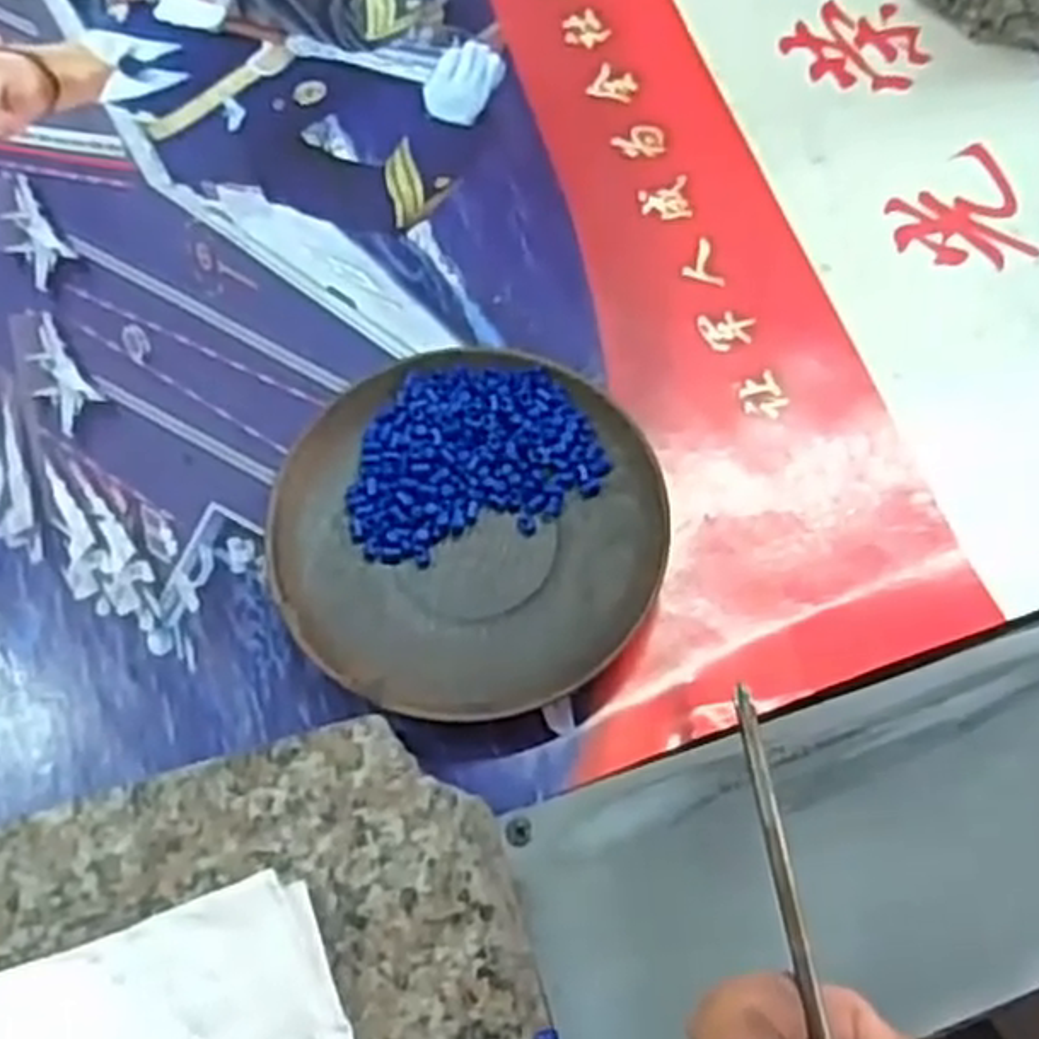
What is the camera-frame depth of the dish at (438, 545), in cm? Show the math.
Opposite edges: (266, 535), (669, 535)
True size across the line of sight: about 12.1 cm
Size in pixels = 669 - 266 = 403 px
Focal length: about 1160 px
Depth = focal length * true size / size in pixels = 1160 * 12.1 / 403 = 34.8 cm
